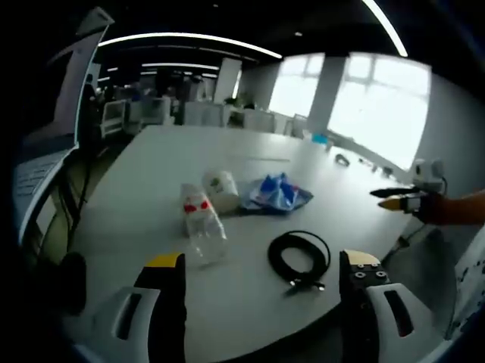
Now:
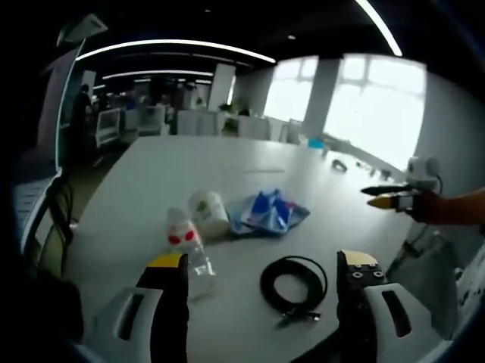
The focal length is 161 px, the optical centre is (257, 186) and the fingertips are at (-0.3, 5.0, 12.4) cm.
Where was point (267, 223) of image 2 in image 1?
[275, 201]
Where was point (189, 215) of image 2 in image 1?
[202, 189]
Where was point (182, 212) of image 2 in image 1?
[195, 187]
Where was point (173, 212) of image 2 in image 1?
[186, 187]
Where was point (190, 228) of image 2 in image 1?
[204, 199]
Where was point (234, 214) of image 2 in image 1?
[243, 194]
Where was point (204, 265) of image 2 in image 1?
[218, 230]
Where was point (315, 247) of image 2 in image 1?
[319, 227]
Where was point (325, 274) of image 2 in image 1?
[328, 248]
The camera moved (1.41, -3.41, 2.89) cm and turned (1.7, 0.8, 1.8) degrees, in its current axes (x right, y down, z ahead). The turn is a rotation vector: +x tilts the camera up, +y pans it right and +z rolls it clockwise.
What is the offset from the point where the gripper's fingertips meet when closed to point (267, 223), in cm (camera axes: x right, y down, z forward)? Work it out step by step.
Same point in image 1: (275, 201)
Lens distortion: small
Corrected for the turn = (275, 201) rotated by (-1.7, -0.8, -1.8) degrees = (273, 205)
Parallax in y = 205 − 223 = -18 px
Pixels from centre = 205 − 186 = 19 px
Depth = (focal length × move down − pixels from centre × move ahead) ÷ parallax = (161 × (-3.41) − 19 × 2.89) ÷ (-18) = (-549.01 − 54.91) ÷ (-18) = -603.92 ÷ (-18) = 33.6 cm
Right of the camera = (x − centre x) × depth ÷ focal length = (267 − 257) × 33.6 ÷ 161 = 2.1 cm
Down from the camera = (y − centre y) × depth ÷ focal length = (223 − 186) × 33.6 ÷ 161 = 7.7 cm
Offset = (right, down, depth) − fingertips = (2.1, 7.7, 33.6) − (-0.3, 5.0, 12.4) = (2.4, 2.7, 21.2) cm
Would closing now pinch that exact spot? no
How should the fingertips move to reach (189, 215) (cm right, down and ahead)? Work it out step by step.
Same point in image 1: (202, 189)
Lens distortion: too large to triangulate
Depth by eye ≈ 28.3 cm
Right of the camera ≈ -12.9 cm
Down from the camera ≈ 5.5 cm
Offset = (right, down, depth) − fingertips = (-12.9, 5.5, 28.3) − (-0.3, 5.0, 12.4) = (-12.6, 0.5, 15.9) cm
Would closing now pinch that exact spot? no
